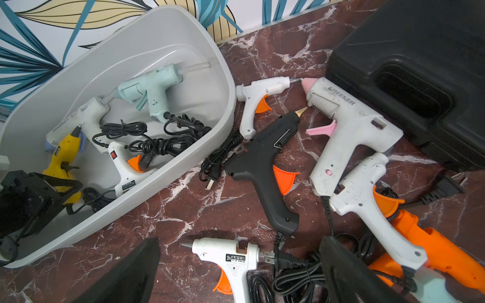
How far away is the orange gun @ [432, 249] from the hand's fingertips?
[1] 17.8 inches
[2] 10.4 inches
[2] 10.4 inches
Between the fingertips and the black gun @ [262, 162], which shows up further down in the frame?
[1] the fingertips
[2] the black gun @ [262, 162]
[1] the fingertips
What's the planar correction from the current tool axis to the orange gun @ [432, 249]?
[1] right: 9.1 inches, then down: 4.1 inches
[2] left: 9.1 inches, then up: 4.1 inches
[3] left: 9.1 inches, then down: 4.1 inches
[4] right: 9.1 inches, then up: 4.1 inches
[1] right: 9.1 inches, then down: 4.1 inches
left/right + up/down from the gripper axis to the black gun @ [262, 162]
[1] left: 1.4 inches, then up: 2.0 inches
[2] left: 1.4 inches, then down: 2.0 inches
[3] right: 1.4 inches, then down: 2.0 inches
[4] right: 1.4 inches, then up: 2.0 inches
[3] right: 1.4 inches, then down: 2.0 inches
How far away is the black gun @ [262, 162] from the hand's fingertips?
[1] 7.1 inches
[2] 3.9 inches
[1] 7.1 inches
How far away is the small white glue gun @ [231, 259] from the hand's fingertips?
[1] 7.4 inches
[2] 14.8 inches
[1] 7.4 inches
